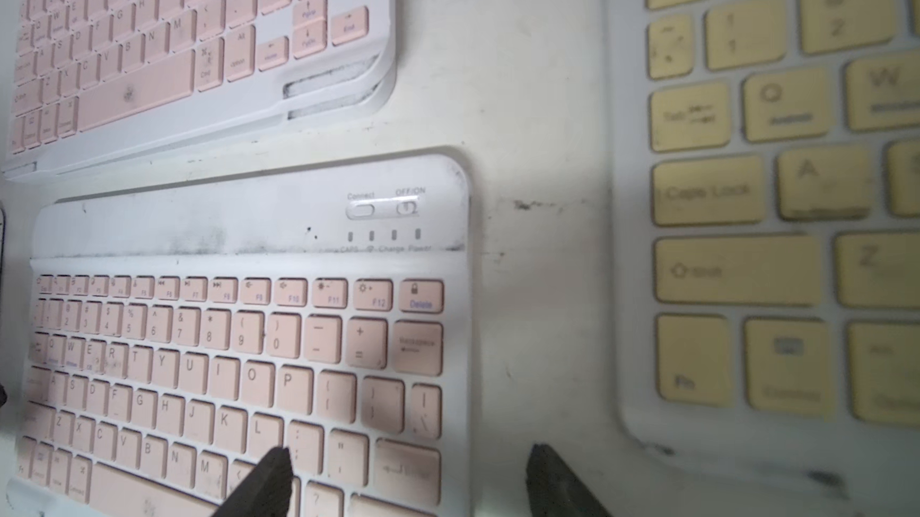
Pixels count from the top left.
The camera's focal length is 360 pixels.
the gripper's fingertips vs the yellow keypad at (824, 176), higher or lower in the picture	lower
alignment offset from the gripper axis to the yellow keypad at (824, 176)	right by 9.1 cm, up by 6.8 cm
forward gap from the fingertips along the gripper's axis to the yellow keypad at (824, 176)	1.7 cm
